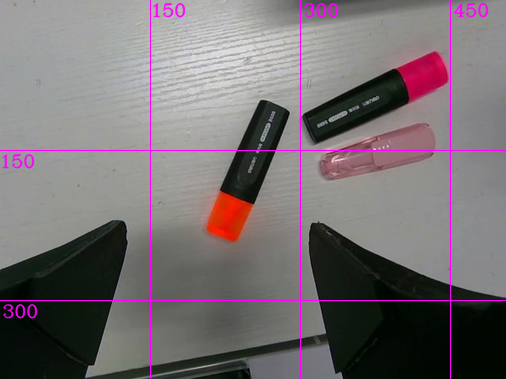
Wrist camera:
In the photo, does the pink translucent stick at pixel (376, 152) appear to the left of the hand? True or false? false
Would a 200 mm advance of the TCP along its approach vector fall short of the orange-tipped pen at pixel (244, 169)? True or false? false
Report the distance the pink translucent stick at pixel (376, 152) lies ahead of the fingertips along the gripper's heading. 97 mm in the pointing direction.
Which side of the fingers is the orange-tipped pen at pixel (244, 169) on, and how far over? 17 mm to the right, approximately.
